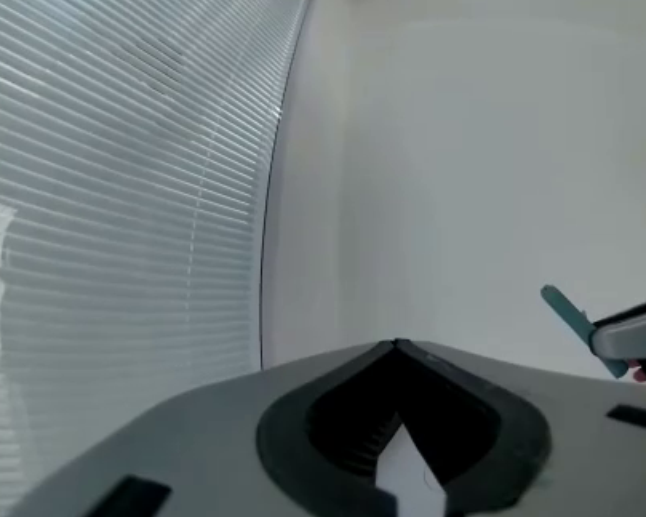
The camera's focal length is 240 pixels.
(1) which one closer to camera, point (x=434, y=162) or the knife at (x=570, y=311)?
Solution: the knife at (x=570, y=311)
(2) What's the camera's distance to point (x=287, y=301)?
Solution: approx. 615 mm
(3) Tell me how far into the scene point (x=437, y=117) sits, measured from the camera.
Solution: approx. 615 mm
(4) Which is closer: point (x=402, y=272), point (x=458, y=207)?
Solution: point (x=458, y=207)
(5) Where along the depth axis is point (x=477, y=176), counting from the camera?
Solution: approx. 536 mm
